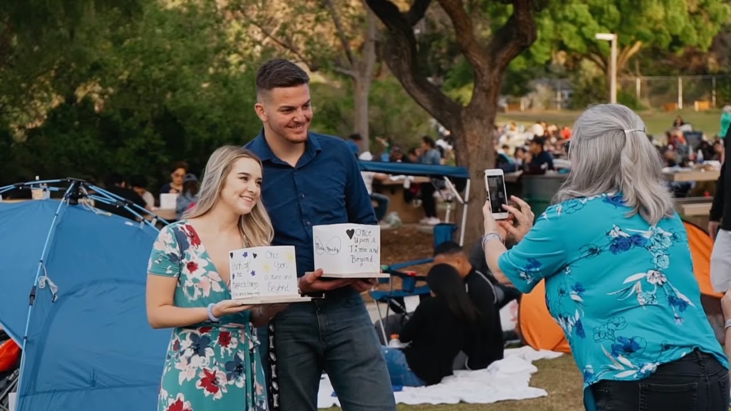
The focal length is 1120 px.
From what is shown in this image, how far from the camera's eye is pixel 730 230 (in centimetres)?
692

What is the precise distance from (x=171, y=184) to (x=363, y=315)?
1291 cm

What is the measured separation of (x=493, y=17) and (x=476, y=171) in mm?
8225

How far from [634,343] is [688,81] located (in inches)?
2039

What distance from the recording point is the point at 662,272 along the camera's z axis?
11.1 feet

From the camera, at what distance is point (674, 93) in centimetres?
5269

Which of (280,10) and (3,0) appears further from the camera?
(280,10)

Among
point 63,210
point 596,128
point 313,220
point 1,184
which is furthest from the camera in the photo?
point 1,184

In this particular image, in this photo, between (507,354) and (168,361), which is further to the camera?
(507,354)

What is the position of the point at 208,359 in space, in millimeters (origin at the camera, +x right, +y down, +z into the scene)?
(-550, 538, 3924)

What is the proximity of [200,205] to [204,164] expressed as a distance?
60.6 feet

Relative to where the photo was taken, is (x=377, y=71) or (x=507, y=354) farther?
(x=377, y=71)

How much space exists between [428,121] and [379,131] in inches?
80.1

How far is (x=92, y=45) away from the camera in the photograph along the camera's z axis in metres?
19.9

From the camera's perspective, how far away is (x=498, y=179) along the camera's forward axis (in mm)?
3988

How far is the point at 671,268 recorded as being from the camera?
11.2 feet

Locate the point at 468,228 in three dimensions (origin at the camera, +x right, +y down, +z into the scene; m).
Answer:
(1.43, 0.31, 15.55)

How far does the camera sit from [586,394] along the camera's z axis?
3.51m

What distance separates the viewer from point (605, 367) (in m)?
3.38

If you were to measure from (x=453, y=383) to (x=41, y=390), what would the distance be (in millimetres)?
3248

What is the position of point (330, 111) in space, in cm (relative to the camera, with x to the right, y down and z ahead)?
(-96, -259, 3078)

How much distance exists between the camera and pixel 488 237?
3803mm

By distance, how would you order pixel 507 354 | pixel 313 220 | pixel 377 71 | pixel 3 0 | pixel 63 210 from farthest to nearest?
1. pixel 377 71
2. pixel 3 0
3. pixel 507 354
4. pixel 63 210
5. pixel 313 220
